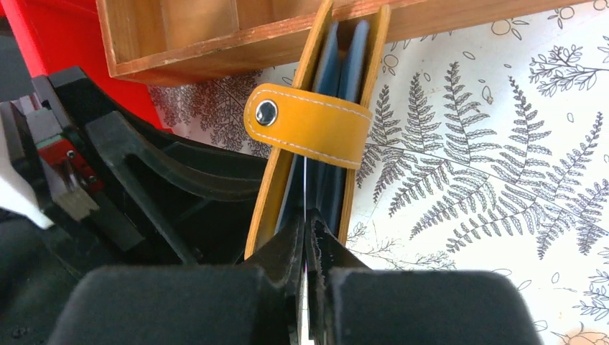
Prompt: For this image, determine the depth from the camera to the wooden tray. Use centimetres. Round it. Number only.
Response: 21

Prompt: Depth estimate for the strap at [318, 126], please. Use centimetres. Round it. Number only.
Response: 11

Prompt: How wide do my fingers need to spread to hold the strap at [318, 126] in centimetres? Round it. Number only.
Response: 2

